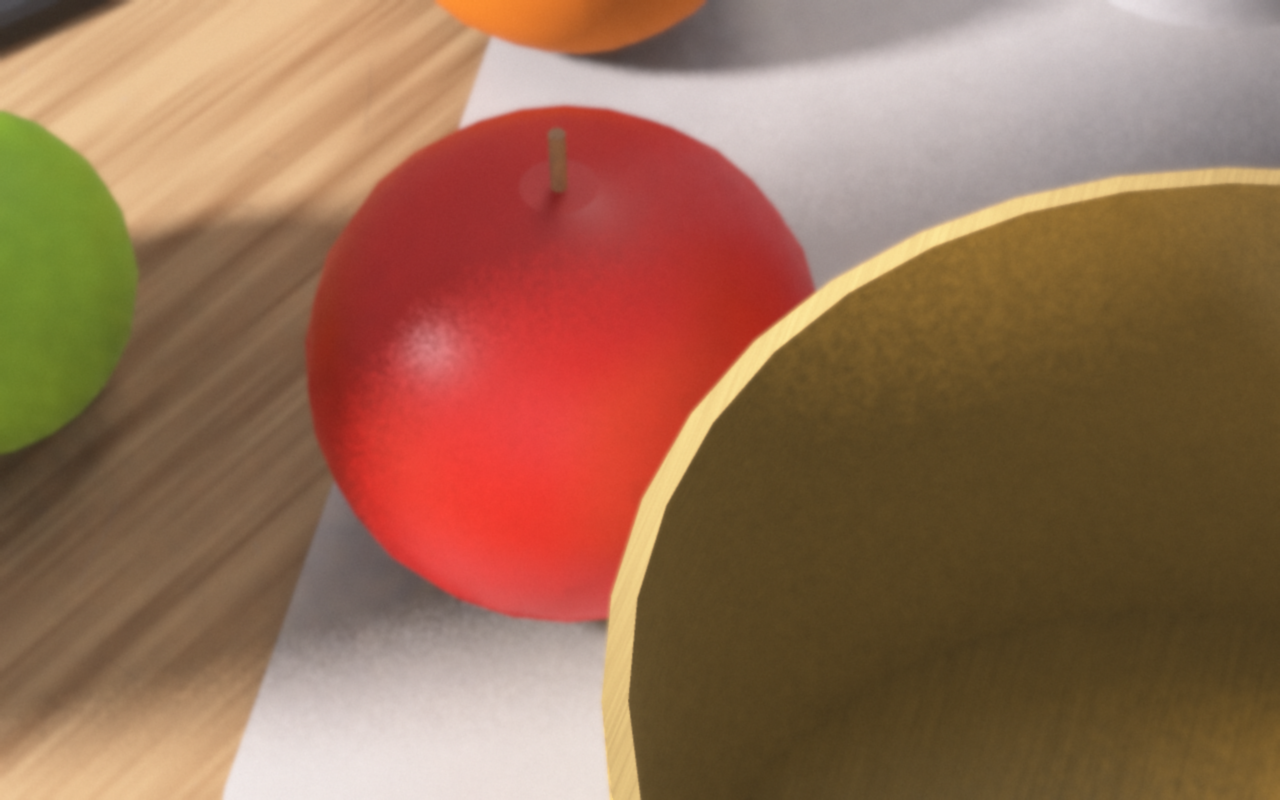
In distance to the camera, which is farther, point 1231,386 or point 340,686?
point 340,686

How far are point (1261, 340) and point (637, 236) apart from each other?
0.090m

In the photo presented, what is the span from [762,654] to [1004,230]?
0.071m

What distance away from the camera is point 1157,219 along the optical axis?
32.8 cm

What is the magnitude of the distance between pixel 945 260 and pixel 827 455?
0.104 feet

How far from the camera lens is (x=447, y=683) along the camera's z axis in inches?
15.24

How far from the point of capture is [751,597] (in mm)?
334

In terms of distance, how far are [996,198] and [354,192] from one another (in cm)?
12.3

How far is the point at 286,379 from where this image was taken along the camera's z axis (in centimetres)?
43.3

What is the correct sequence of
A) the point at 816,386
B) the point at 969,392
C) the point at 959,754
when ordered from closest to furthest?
the point at 816,386 → the point at 969,392 → the point at 959,754

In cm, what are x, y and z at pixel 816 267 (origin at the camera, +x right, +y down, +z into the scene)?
(3.3, -2.5, 44.9)

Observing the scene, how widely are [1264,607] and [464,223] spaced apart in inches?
5.60

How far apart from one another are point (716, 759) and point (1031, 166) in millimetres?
166

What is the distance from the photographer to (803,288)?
0.367 meters

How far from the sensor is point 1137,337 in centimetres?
34.5

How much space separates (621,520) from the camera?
35.0cm

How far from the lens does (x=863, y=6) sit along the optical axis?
0.500 m

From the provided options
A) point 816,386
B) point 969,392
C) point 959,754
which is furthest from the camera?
point 959,754

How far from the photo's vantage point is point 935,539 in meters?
0.364

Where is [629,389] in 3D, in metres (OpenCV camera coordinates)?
(-0.001, -0.001, 0.343)

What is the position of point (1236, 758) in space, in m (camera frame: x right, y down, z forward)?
(0.091, 0.055, 0.371)

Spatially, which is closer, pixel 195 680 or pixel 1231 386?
pixel 1231 386

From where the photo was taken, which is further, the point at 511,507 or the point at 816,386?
the point at 511,507
